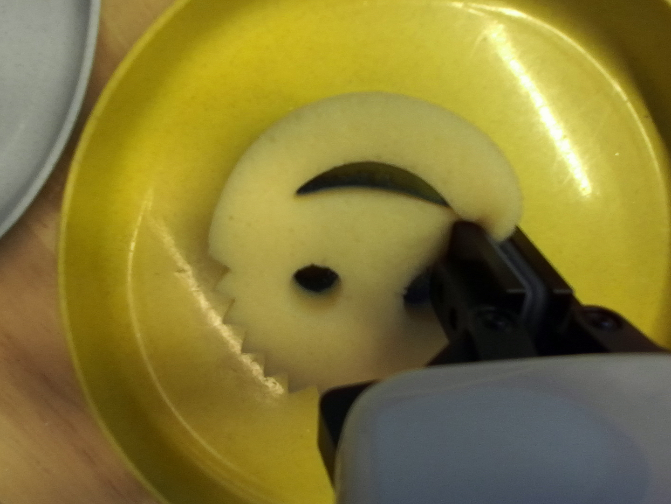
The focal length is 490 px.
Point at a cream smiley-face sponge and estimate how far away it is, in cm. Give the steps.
Pixel: (326, 251)
Edges: (268, 373), (431, 103)
Span in pixels = sqrt((431 - 268)^2 + (373 - 103)^2) = 315 px
True span: about 10.2 cm
Distance = focal length * true span / span in pixels = 490 * 10.2 / 315 = 15.9 cm
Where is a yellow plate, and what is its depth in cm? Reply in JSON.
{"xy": [587, 81], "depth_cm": 18.1}
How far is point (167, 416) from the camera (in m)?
0.20
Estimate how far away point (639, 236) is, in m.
0.20
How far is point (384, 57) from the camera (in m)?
0.17
